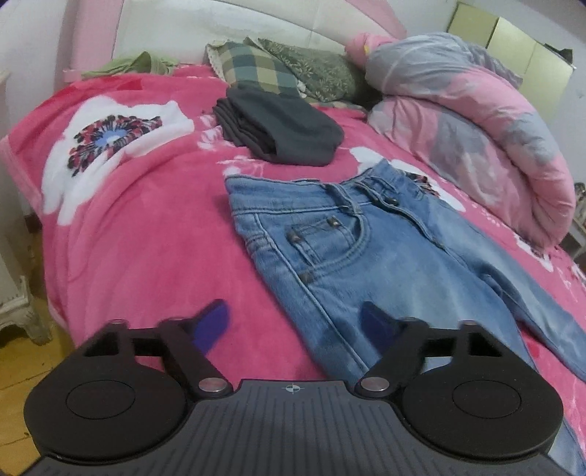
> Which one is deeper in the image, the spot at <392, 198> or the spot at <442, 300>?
the spot at <392, 198>
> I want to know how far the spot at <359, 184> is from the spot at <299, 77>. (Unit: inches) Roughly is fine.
18 inches
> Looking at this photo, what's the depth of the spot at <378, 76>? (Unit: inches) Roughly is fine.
26 inches
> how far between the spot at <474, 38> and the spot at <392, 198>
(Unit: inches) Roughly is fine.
82 inches
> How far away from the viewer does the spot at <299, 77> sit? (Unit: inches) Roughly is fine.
24 inches
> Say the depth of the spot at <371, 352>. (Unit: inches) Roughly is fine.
6 inches
